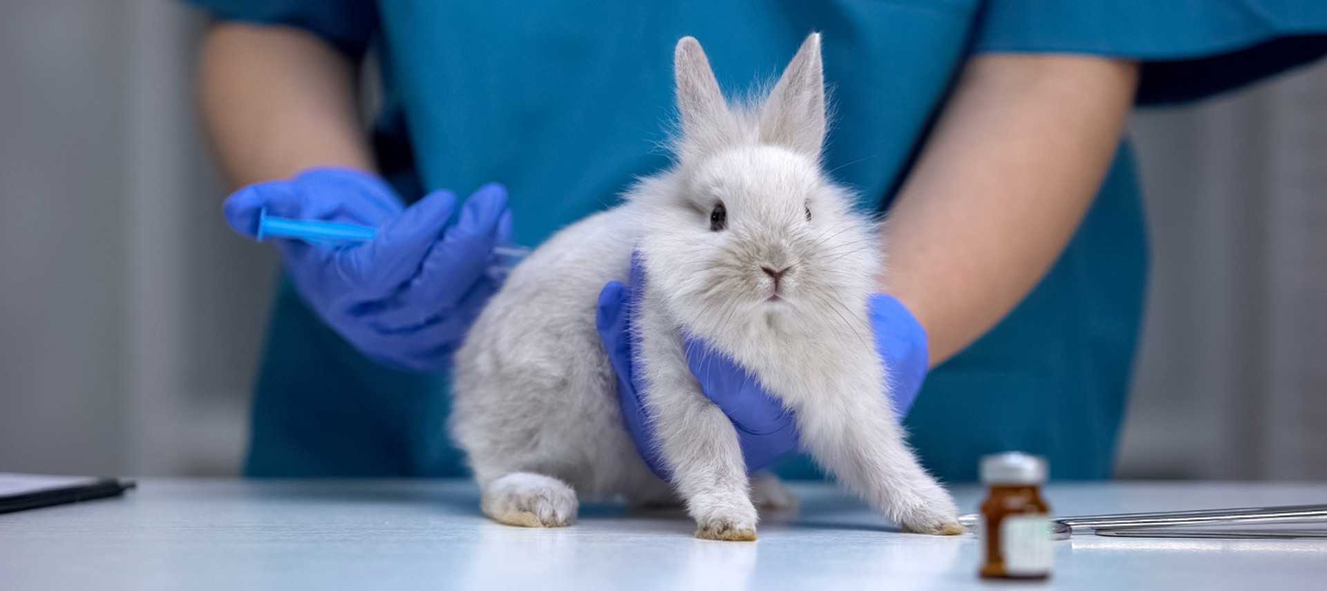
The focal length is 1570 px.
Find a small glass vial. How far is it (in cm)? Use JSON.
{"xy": [1015, 518], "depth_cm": 60.1}
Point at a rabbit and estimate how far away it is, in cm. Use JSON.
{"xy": [713, 288], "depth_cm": 71.2}
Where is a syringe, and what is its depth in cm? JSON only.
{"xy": [365, 233], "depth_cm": 90.3}
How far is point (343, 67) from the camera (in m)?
1.16
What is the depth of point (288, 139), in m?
1.05
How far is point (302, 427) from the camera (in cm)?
111.4
